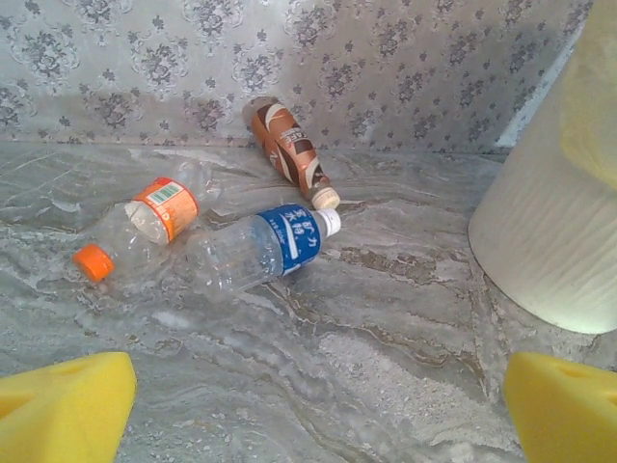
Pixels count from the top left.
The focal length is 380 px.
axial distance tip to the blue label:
0.27 m
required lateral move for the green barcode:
Left
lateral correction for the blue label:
Left
